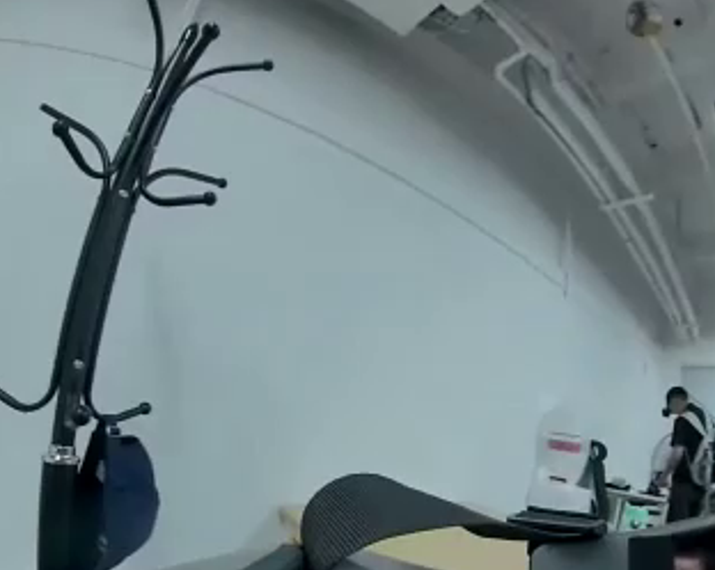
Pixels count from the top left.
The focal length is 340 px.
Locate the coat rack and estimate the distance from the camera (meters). 104,289, 0.4 m
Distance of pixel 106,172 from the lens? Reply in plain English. Pixel 106,172 lies at roughly 0.4 m from the camera.
